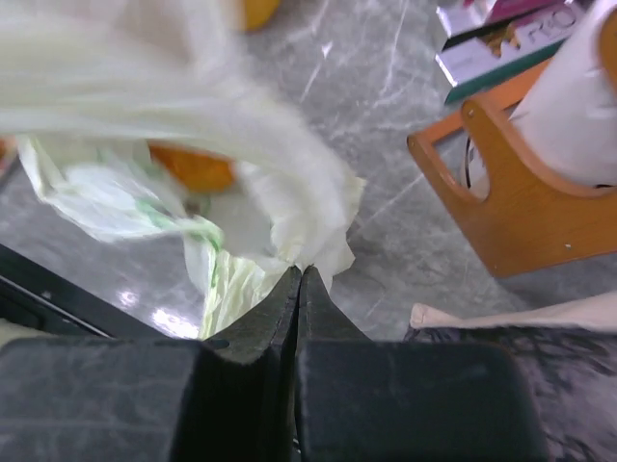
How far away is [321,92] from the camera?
0.492 m

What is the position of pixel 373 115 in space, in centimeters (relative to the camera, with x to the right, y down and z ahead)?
(7.3, -14.4, 48.1)

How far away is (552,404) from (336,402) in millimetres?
249

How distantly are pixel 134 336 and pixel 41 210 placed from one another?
208 mm

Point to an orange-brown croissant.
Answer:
(191, 167)

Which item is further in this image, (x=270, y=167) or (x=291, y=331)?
(x=270, y=167)

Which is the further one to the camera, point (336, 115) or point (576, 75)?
point (336, 115)

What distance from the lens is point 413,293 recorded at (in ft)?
1.412

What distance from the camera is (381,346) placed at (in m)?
0.034

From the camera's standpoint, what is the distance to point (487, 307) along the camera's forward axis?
42.2 centimetres

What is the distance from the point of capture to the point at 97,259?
462 mm

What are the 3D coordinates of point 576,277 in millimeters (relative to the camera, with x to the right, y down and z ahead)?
(294, 55, 424)

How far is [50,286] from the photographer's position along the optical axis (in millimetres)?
460

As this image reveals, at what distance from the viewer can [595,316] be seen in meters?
0.188

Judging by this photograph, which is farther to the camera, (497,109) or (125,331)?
(125,331)

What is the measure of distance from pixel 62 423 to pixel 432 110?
50.6cm

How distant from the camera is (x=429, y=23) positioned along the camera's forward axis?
493 mm

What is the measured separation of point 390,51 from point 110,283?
0.462 metres
